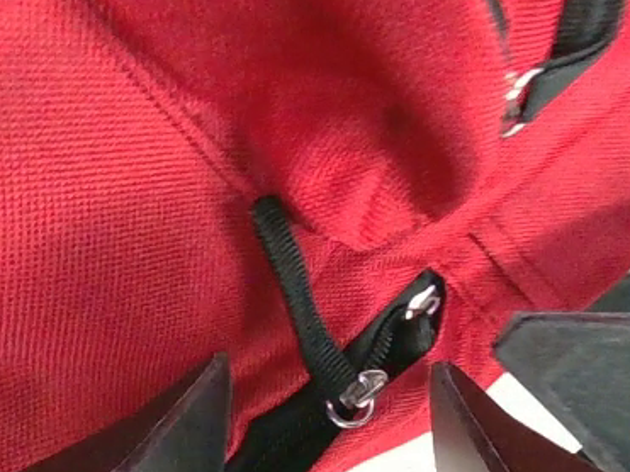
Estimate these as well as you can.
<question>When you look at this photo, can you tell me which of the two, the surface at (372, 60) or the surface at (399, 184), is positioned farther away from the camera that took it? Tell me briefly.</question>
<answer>The surface at (399, 184) is further.</answer>
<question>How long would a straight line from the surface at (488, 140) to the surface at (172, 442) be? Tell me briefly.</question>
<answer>I'd say 2.7 in.</answer>
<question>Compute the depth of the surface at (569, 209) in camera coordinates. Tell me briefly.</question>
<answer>The camera is 6.3 in from the surface at (569, 209).</answer>
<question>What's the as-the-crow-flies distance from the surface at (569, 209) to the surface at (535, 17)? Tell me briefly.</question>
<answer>approx 2.5 in</answer>
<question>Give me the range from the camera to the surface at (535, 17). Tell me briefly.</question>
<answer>About 4.4 in from the camera.</answer>
